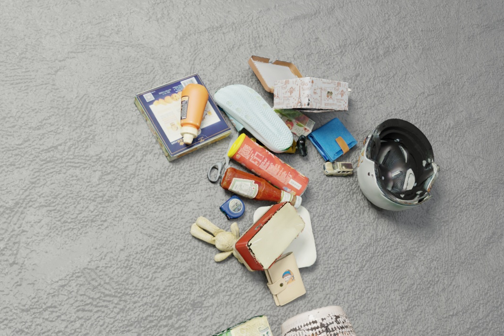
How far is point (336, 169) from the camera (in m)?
1.230
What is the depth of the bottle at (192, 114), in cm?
106.2
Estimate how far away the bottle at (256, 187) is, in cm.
109.7
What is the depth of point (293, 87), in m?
1.130
